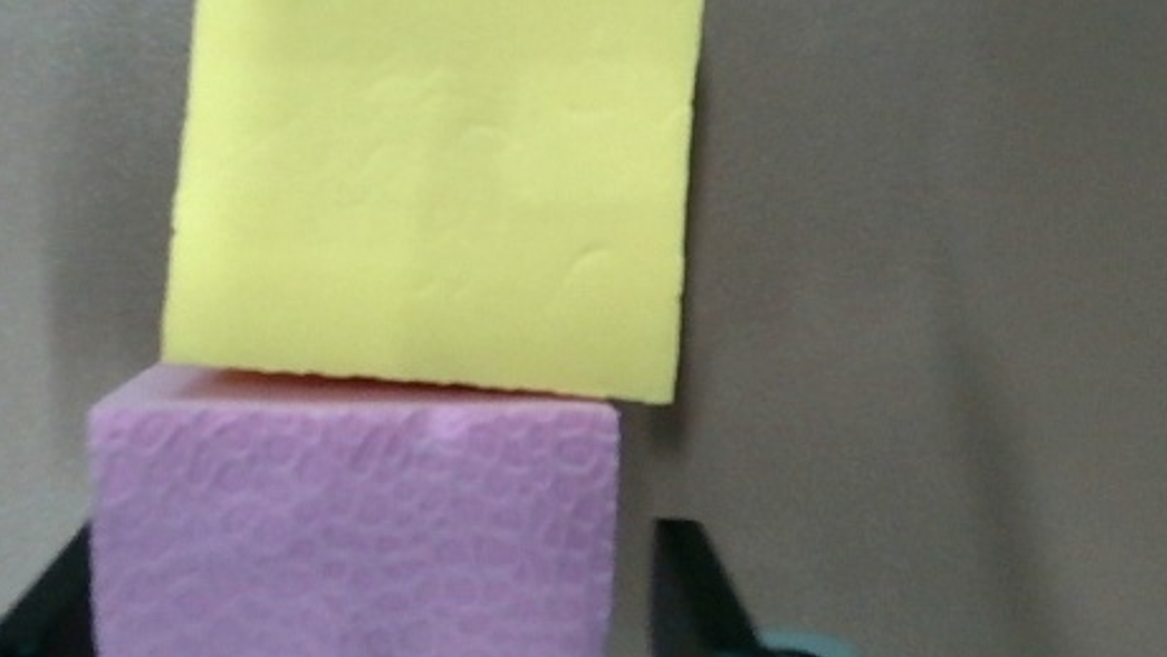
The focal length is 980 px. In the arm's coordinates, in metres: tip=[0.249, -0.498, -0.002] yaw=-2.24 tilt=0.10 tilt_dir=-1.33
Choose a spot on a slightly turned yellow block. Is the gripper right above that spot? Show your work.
Slightly turned yellow block: at (433, 188)
Going straight down, the gripper lands at: (398, 580)
Error right in the image: about 0.006 m
Error up in the image: about 0.066 m
Image right, in the arm's axes = (cos(yaw), sin(yaw)) = (cos(-2.24), sin(-2.24)) = (-0.620, -0.784)
Image up, in the arm's axes = (-sin(yaw), cos(yaw)) = (0.784, -0.620)
Move = error right * image right + error up * image up = 0.006 * (-0.620, -0.784) + 0.066 * (0.784, -0.620) = (0.048, -0.046) m
Target = tip + move = (0.249, -0.498) + (0.048, -0.046) = (0.297, -0.544) m
Distance to move = sqrt(0.048^2 + (-0.046)^2) = 0.066 m
Lined up (within 0.02 m)? 0.066 >= 0.02, so no
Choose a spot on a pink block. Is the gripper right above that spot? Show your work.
Pink block: at (354, 572)
Going straight down, the gripper lands at: (398, 580)
Error right in the image: about -0.004 m
Error up in the image: about 0.023 m
Image right, in the arm's axes = (cos(yaw), sin(yaw)) = (cos(-2.24), sin(-2.24)) = (-0.620, -0.784)
Image up, in the arm's axes = (-sin(yaw), cos(yaw)) = (0.784, -0.620)
Move = error right * image right + error up * image up = -0.004 * (-0.620, -0.784) + 0.023 * (0.784, -0.620) = (0.021, -0.011) m
Target = tip + move = (0.249, -0.498) + (0.021, -0.011) = (0.270, -0.509) m
Distance to move = sqrt(0.021^2 + (-0.011)^2) = 0.024 m
Lined up (within 0.02 m)? 0.024 >= 0.02, so no
